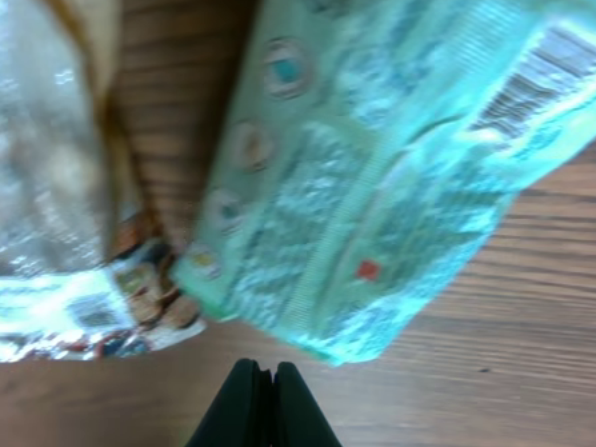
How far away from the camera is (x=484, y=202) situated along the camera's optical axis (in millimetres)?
106

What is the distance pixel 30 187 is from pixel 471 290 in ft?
0.479

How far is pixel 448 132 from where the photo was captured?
96 millimetres

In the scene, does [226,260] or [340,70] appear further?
[226,260]

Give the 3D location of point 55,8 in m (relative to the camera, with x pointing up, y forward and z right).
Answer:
(0.048, 0.093, -0.054)

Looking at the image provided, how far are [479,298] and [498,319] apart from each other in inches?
0.56

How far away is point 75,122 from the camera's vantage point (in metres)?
0.107

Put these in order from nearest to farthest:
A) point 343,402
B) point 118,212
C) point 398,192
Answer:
point 398,192 → point 118,212 → point 343,402

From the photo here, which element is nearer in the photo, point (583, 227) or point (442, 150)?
point (442, 150)

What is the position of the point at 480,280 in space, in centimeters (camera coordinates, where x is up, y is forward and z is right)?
(-2.0, 15.3, 6.2)

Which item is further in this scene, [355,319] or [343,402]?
[343,402]

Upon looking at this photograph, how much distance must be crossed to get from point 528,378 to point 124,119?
18.6 centimetres

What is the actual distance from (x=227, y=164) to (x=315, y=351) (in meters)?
0.066

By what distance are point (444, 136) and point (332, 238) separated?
0.115ft

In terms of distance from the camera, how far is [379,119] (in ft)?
0.306

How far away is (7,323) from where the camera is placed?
0.460 ft

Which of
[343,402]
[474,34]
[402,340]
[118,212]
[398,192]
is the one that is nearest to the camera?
[474,34]

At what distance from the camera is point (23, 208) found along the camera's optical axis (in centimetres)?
11.9

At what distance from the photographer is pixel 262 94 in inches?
3.66

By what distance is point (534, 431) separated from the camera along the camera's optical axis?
8.39 inches

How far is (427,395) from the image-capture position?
204 mm

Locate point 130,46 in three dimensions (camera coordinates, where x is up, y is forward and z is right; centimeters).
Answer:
(4.7, 11.2, -4.5)

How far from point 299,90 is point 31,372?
9.70 inches
